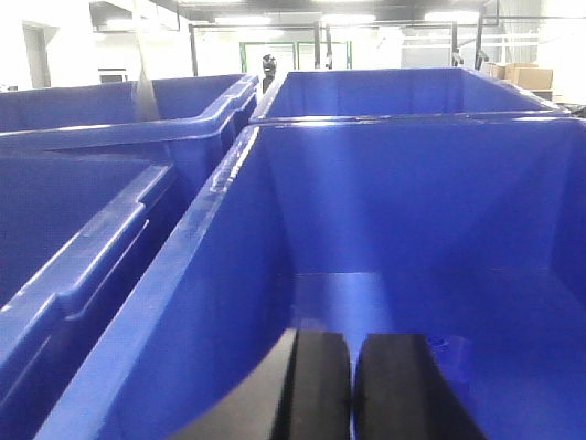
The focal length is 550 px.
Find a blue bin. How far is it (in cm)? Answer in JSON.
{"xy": [342, 94], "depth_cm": 97.6}
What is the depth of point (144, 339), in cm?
20.0
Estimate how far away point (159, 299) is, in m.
0.227
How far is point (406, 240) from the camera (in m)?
0.593
